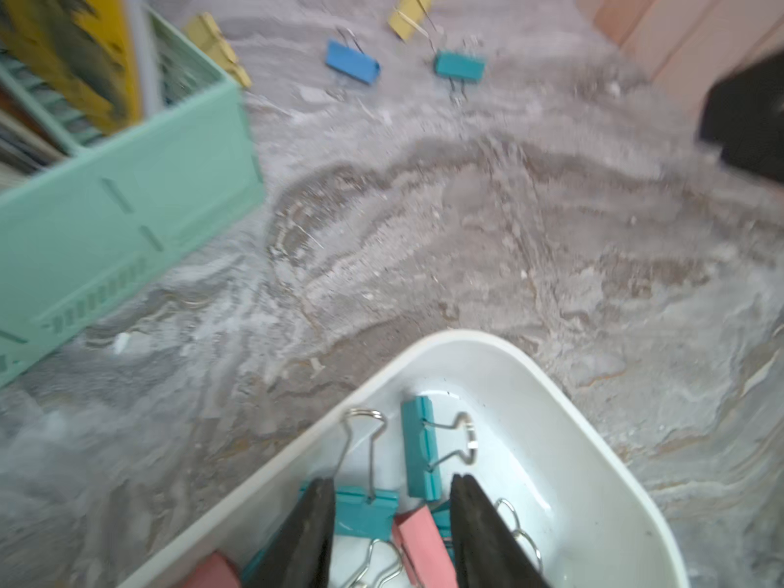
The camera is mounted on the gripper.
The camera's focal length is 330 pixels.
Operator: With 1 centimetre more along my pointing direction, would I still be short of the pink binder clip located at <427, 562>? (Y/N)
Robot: Y
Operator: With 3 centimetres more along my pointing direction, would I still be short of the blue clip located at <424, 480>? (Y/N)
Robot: Y
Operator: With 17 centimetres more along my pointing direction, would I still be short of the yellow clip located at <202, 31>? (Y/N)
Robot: Y
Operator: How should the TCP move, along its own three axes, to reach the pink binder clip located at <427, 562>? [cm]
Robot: right 1.8, down 9.1 and forward 2.7
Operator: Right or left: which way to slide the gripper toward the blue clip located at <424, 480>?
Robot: right
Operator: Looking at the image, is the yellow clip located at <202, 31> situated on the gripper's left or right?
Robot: left
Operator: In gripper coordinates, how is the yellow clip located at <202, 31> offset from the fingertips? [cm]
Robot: left 14.6, up 14.7 and forward 25.2
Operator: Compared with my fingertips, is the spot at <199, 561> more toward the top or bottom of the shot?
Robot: bottom
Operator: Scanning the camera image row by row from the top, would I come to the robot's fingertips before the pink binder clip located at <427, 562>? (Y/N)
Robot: Y
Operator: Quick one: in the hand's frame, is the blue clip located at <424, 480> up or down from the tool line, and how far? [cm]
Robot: down 7.0
